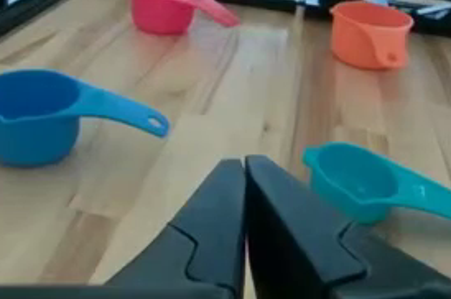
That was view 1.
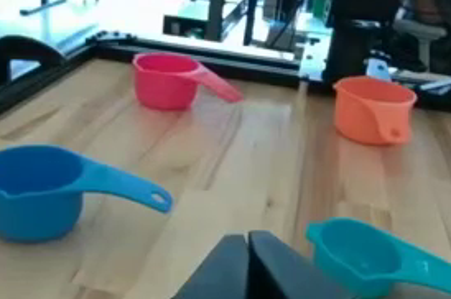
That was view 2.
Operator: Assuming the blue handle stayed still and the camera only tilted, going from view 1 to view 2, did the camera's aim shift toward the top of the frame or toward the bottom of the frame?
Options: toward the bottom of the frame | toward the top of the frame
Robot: toward the top of the frame
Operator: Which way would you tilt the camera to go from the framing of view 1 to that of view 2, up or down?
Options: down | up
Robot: up
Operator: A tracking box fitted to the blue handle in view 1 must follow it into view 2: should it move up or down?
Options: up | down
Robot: down
